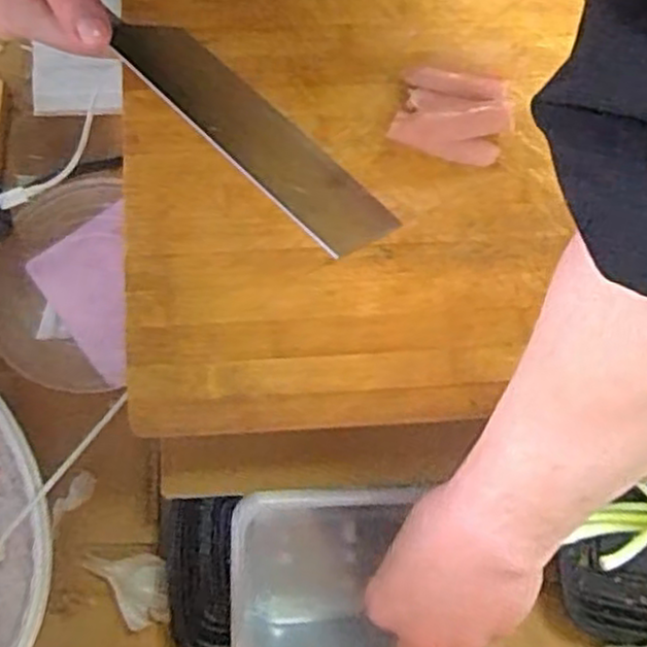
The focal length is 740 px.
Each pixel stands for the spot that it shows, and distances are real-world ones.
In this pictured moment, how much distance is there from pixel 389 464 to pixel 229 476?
0.100 m

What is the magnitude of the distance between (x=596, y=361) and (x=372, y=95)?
0.752ft

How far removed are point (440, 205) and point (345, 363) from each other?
110 mm

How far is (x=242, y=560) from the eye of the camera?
0.466m

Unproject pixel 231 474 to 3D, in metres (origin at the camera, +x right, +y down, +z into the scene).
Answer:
(-0.058, 0.093, 0.477)

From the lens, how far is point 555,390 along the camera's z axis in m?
0.319

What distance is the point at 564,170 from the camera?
269 mm

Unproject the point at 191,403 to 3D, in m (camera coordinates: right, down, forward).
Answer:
(-0.073, 0.043, 0.413)

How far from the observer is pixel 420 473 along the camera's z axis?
1.574 feet

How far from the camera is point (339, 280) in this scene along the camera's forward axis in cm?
43.4

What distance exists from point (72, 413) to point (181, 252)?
0.207m

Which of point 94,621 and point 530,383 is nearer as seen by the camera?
point 530,383

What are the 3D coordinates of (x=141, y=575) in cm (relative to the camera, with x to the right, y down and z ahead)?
(-12.8, 17.4, 53.7)

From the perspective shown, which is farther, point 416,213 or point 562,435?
point 416,213

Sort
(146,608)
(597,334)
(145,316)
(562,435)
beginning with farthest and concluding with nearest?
(146,608) > (145,316) > (562,435) > (597,334)

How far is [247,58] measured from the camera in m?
0.442

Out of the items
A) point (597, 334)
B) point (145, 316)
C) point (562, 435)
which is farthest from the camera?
point (145, 316)

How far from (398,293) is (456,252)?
4.4 centimetres

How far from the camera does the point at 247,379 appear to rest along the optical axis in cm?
42.0

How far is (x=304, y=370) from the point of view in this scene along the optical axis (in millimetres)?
426

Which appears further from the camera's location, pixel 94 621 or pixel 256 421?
pixel 94 621

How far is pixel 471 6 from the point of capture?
46.9 centimetres

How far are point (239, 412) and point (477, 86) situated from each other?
0.243 meters
